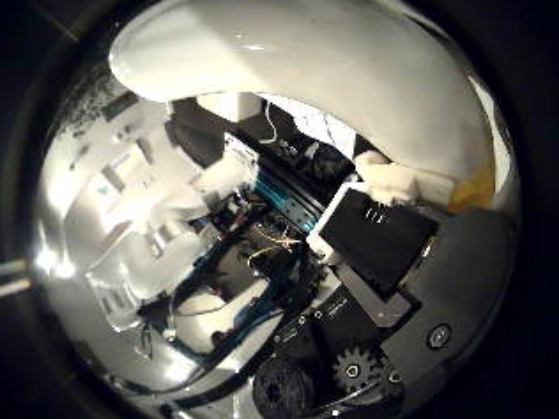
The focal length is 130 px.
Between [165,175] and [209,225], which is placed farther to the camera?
[165,175]

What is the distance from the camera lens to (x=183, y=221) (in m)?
0.265

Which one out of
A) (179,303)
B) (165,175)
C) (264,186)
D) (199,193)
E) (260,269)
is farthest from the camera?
(165,175)

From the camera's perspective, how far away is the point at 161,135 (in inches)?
88.00

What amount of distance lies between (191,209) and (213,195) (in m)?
0.064

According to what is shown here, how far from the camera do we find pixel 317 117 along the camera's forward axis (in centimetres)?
18.0

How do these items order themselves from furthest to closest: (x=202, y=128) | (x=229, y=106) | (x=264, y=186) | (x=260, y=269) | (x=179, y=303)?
1. (x=202, y=128)
2. (x=260, y=269)
3. (x=229, y=106)
4. (x=264, y=186)
5. (x=179, y=303)

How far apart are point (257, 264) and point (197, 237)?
803 millimetres

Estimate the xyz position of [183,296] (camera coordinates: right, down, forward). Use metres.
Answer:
(-0.197, 0.181, 0.204)

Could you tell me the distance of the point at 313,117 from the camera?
0.613ft

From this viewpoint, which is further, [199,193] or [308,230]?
[308,230]

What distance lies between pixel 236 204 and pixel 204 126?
6.122 feet

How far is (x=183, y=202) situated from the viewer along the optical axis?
0.273 meters

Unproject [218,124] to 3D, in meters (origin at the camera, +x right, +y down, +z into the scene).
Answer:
(-0.772, -1.084, 1.417)

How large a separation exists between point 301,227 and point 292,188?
5.65 inches

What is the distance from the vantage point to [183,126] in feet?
6.362

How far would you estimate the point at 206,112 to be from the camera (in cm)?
137.7

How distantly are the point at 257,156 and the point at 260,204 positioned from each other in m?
0.220

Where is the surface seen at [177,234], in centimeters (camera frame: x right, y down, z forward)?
(-20.8, 5.2, 22.8)

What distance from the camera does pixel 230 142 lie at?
33.9 centimetres

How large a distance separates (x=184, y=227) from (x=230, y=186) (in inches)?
6.40

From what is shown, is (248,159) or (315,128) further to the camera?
(248,159)

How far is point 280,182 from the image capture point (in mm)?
347
